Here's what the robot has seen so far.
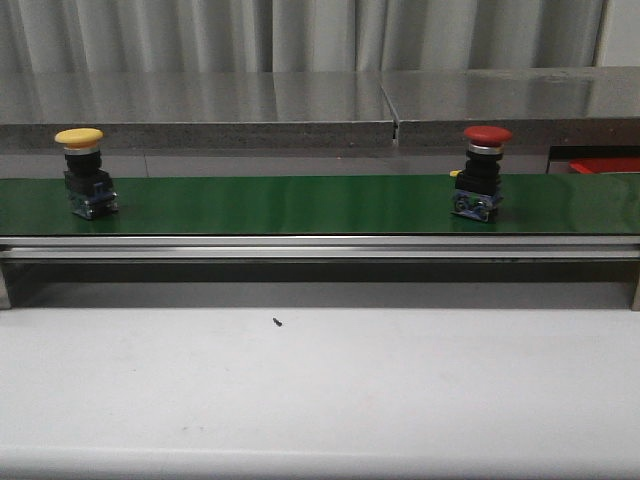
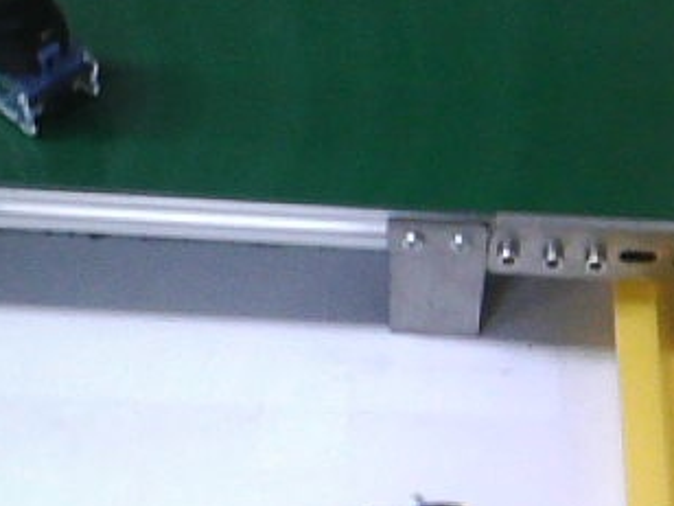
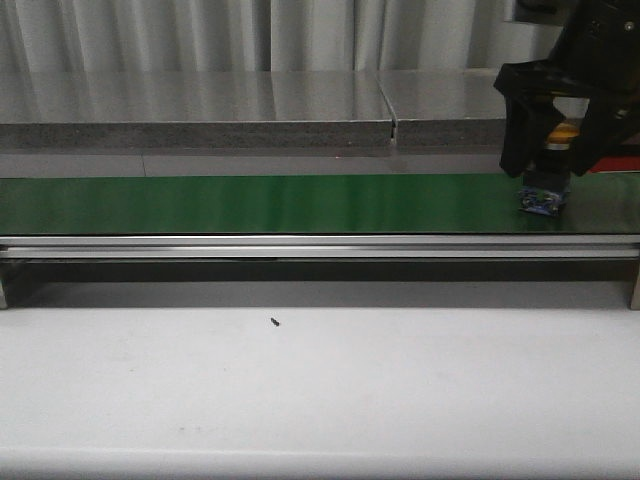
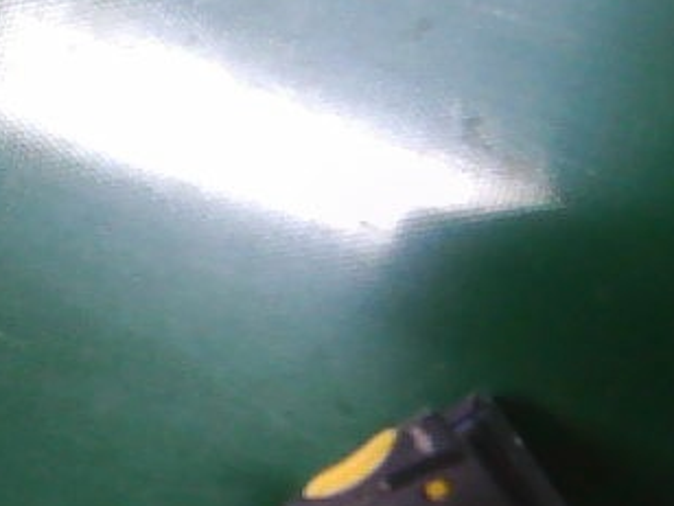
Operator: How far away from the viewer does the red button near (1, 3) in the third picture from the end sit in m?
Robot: 0.344 metres or so.
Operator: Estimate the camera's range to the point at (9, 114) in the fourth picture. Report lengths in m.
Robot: The depth is 0.168 metres.
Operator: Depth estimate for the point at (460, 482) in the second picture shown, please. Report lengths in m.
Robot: The camera is 0.360 metres from the point at (460, 482) in the second picture shown.
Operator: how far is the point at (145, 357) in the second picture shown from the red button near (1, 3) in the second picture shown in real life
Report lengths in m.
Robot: approx 0.131 metres
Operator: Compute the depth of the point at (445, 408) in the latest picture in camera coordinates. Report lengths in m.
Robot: The depth is 0.150 metres.
